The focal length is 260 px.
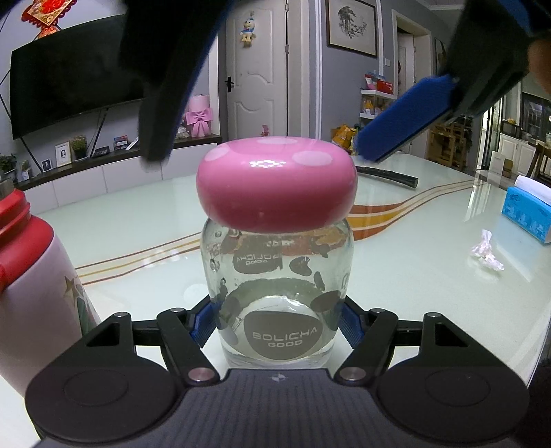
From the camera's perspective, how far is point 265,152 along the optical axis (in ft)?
0.26

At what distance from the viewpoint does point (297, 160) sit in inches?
3.01

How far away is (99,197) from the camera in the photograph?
0.47 m

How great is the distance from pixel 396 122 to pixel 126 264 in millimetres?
287

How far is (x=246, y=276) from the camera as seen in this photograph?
0.09 metres

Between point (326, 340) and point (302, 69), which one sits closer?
point (326, 340)

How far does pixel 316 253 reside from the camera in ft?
0.29

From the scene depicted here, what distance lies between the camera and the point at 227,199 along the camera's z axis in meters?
0.08

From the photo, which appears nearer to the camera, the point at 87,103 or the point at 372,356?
the point at 372,356

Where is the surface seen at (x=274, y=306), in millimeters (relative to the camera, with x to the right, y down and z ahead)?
(-2, 26, 95)

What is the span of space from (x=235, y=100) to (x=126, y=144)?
1.49 meters

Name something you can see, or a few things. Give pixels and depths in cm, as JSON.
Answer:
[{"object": "worktop", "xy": [413, 241], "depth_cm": 30.1}]

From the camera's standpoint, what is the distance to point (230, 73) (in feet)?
7.95

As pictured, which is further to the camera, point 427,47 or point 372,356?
point 427,47

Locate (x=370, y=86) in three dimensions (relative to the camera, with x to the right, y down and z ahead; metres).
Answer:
(0.944, -1.566, 2.192)

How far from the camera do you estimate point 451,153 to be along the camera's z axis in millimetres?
2942

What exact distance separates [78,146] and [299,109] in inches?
75.45

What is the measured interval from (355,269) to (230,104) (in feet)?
9.50
